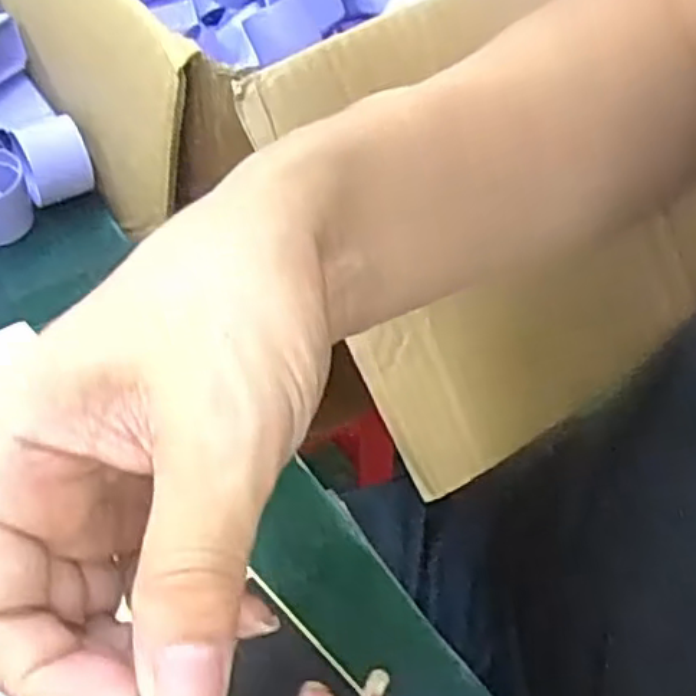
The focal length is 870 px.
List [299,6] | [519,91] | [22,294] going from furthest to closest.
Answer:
[299,6], [22,294], [519,91]

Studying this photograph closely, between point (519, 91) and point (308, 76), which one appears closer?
point (519, 91)

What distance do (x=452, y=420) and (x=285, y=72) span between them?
170 mm

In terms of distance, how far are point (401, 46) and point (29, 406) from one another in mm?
272

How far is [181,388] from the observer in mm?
180

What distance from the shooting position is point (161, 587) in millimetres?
170

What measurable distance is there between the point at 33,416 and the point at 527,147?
192mm

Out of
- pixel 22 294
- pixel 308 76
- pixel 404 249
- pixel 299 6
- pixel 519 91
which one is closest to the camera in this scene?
pixel 404 249

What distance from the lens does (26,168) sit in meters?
0.451

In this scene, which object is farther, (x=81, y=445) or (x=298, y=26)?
(x=298, y=26)

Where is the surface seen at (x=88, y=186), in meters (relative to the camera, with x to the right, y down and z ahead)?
(-0.138, -0.085, 0.468)

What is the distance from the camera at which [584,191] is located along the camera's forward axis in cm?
32.1

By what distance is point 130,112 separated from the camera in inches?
16.69

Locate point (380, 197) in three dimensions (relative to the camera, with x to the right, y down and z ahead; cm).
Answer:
(0.8, -4.0, 24.6)

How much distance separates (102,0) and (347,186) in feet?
0.771

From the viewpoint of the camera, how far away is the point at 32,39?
0.478m

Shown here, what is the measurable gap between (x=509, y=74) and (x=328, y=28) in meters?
0.295

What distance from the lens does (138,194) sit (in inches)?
17.48

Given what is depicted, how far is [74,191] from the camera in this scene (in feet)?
1.524

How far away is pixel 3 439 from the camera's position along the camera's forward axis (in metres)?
0.177

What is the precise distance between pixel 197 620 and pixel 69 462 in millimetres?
45

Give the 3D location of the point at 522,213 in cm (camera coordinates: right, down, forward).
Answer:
(5.8, -4.4, 30.3)
